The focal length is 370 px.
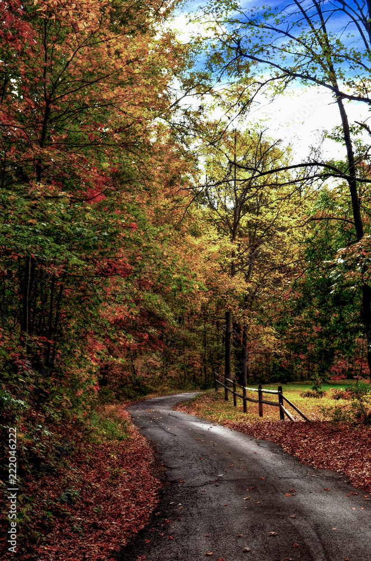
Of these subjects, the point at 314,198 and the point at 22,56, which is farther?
the point at 314,198

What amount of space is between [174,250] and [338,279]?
583 centimetres

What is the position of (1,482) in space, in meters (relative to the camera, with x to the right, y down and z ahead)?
(-2.32, 2.55, 4.70)

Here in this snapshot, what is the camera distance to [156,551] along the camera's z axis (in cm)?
532

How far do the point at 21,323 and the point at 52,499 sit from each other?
3261mm

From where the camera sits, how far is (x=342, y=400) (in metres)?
24.4

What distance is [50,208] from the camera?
5.85 meters

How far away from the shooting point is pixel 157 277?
34.9 ft

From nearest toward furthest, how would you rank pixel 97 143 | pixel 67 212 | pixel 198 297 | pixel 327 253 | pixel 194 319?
pixel 67 212, pixel 97 143, pixel 327 253, pixel 198 297, pixel 194 319

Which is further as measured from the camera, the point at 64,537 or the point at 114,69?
the point at 114,69

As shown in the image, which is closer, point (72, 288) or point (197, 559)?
point (197, 559)

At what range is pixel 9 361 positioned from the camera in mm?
5938

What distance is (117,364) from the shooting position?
95.2 feet

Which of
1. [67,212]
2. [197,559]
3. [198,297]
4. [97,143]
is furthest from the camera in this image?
[198,297]

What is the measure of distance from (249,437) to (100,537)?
771 centimetres

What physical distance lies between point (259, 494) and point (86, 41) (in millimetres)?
9791

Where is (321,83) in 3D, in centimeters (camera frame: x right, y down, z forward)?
(305, -439, 831)

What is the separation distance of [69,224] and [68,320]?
369 centimetres

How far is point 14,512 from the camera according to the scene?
5.18 meters

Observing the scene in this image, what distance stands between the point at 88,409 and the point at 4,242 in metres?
7.24

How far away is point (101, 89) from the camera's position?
837 cm

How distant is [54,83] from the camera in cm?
748

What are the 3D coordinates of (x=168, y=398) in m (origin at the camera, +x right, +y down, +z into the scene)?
(-1.33, 9.44, 29.91)
